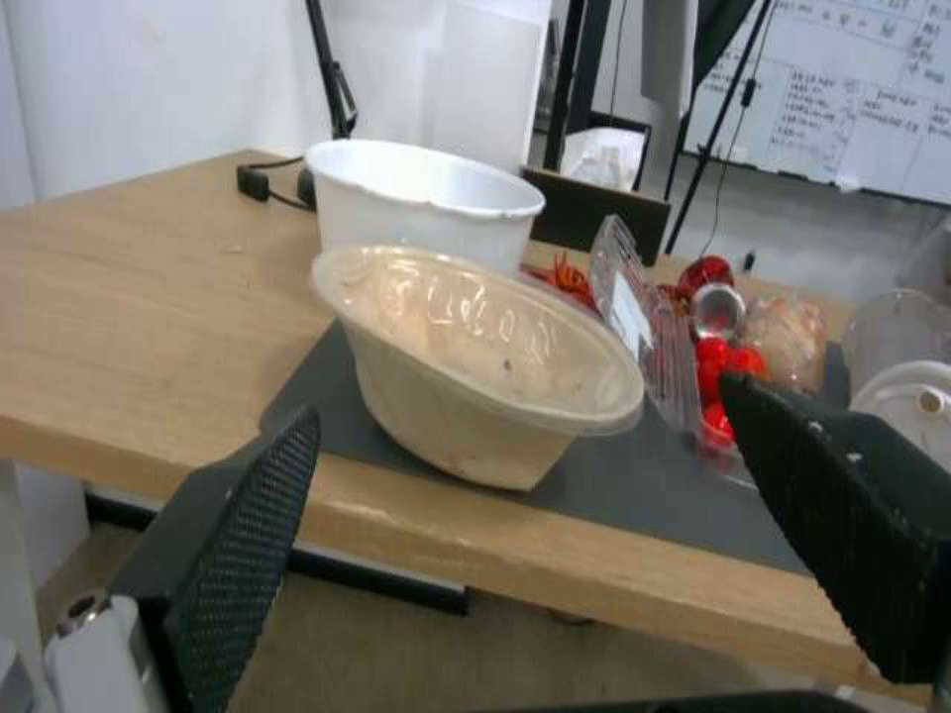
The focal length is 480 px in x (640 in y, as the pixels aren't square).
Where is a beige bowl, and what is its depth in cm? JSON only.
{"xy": [447, 318], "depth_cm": 33.1}
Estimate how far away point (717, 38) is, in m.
1.227
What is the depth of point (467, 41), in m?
0.701
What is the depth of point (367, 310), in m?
0.301
